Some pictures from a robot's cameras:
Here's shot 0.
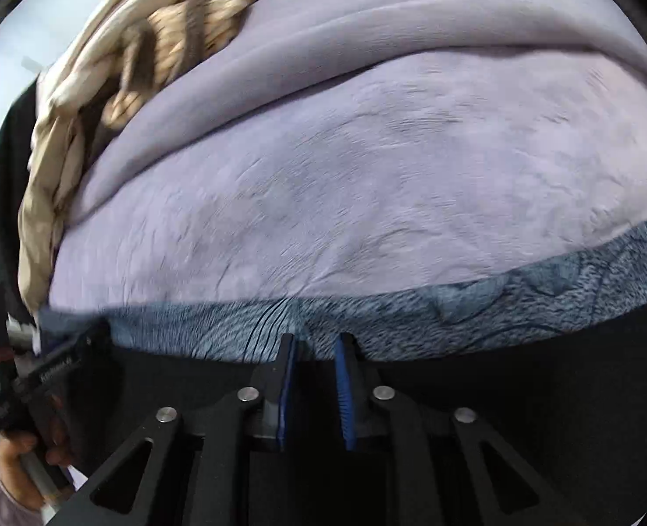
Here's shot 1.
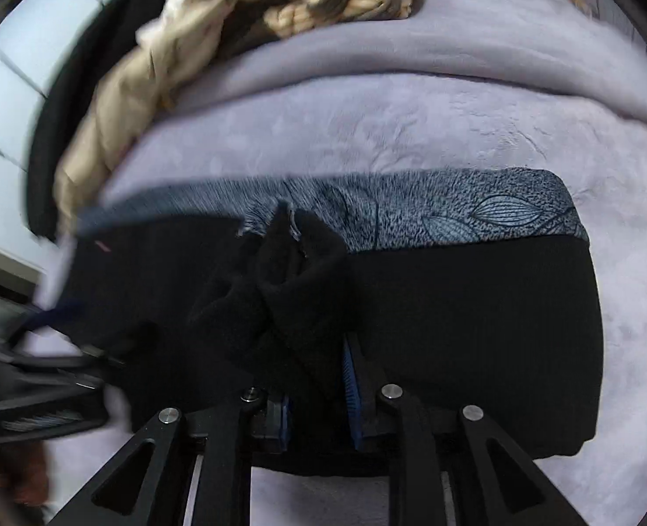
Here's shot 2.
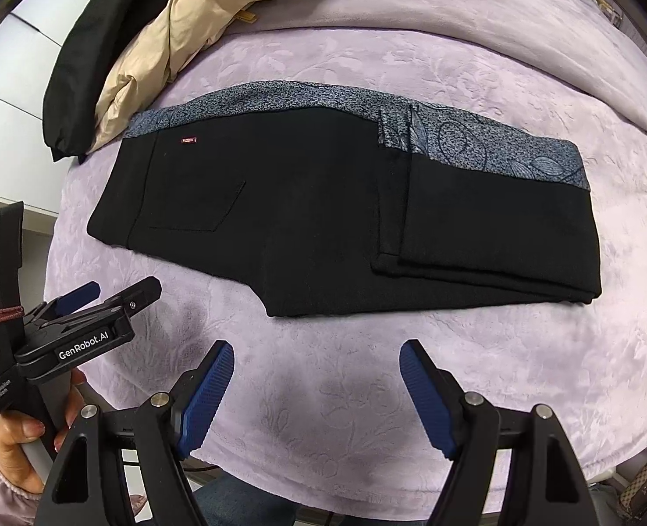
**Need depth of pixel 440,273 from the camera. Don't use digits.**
Nineteen centimetres.

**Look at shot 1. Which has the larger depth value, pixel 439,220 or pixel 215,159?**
Pixel 215,159.

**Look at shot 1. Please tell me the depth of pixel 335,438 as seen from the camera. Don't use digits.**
Ten centimetres.

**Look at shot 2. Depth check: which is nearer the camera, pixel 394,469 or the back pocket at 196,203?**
Pixel 394,469.

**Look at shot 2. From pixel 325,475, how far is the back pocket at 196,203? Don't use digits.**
Twenty-nine centimetres.

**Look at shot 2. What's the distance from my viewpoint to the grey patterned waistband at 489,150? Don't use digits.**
Eighteen centimetres.

